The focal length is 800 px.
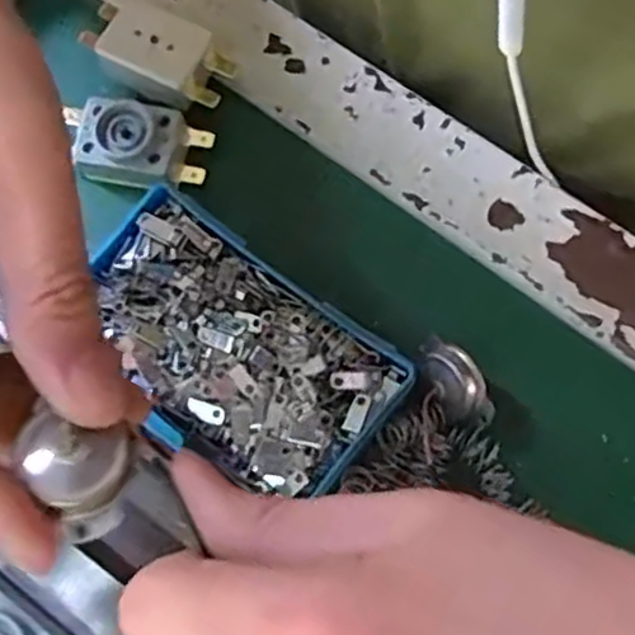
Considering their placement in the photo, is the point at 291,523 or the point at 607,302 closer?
the point at 291,523

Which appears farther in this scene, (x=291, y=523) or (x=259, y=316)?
(x=259, y=316)

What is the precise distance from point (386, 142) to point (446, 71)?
0.043 metres

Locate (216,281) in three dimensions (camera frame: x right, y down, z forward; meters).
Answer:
(-0.036, -0.013, 0.284)

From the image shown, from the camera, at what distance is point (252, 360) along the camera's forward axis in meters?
0.279

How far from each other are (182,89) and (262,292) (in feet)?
0.279

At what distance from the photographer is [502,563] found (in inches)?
5.50

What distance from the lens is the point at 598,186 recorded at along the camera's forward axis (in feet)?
1.107

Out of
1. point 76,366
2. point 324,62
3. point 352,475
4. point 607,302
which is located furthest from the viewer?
point 324,62

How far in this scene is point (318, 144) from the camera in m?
0.312

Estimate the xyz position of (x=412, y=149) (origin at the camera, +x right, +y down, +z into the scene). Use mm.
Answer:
(36, -64, 308)

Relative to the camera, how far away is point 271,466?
26.6 cm

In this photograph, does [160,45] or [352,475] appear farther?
[160,45]

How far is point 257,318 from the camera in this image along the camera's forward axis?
0.922 ft

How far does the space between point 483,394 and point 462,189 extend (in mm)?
81

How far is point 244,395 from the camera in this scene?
277mm

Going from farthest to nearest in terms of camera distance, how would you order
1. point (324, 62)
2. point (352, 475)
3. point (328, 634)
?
point (324, 62) > point (352, 475) > point (328, 634)

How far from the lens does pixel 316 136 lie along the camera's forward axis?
1.023 feet

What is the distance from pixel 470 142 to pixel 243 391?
127mm

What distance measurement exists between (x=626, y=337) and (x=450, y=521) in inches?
6.32

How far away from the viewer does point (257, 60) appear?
1.051 feet

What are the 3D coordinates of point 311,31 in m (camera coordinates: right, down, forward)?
(-0.002, -0.113, 0.323)

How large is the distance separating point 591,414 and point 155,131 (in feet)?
0.619
